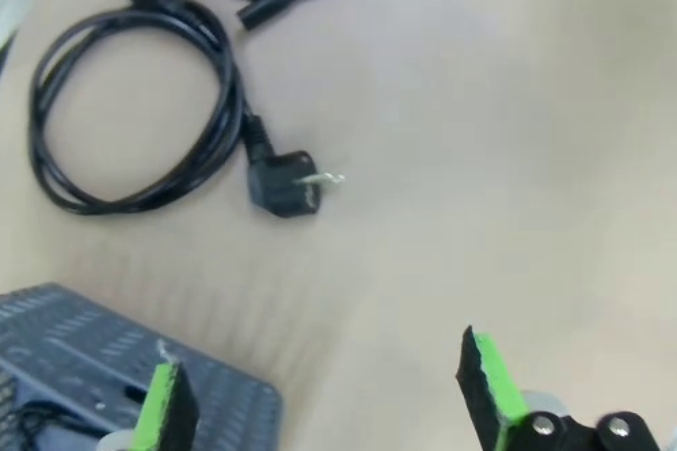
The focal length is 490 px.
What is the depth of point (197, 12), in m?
0.277
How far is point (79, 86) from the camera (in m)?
0.296
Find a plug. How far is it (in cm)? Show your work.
Location: (286, 182)
Opposite edges: (246, 153), (320, 205)
Apparent size = sqrt((320 - 246)**2 + (205 - 153)**2) = 90 px
Actual size ~ 5.4 cm
Depth = focal length * actual size / apparent size = 490 * 5.4 / 90 = 29.4 cm
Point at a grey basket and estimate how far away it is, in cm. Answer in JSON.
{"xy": [45, 343], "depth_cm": 23.1}
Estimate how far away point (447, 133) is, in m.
0.296
